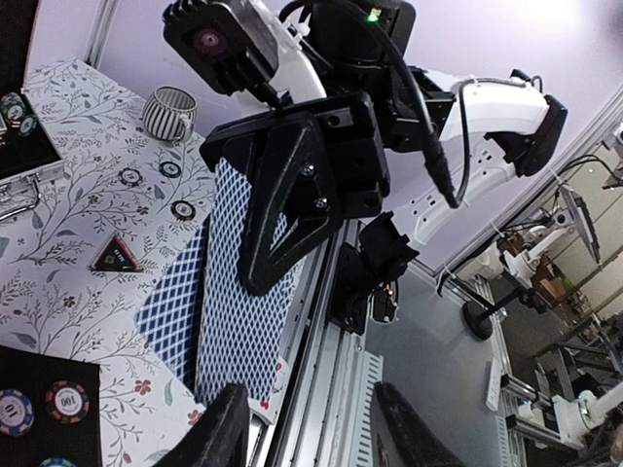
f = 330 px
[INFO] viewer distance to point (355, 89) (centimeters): 22.3
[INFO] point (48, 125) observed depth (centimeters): 41.8
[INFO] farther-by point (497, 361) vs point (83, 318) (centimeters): 38.1
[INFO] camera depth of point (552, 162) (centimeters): 56.2
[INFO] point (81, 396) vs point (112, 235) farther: point (112, 235)
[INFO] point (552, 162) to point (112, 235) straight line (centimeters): 80.1
